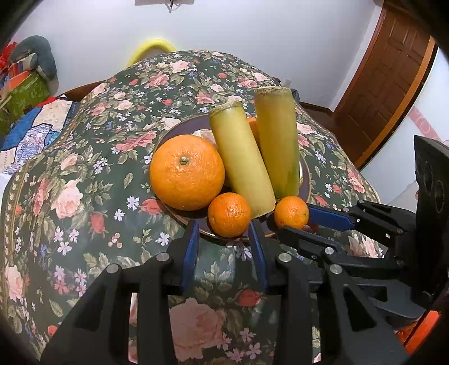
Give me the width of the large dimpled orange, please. Something like 2.4 in.
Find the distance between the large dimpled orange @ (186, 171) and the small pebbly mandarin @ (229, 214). The distance is about 1.8 in.
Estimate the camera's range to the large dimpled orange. About 5.0 in.
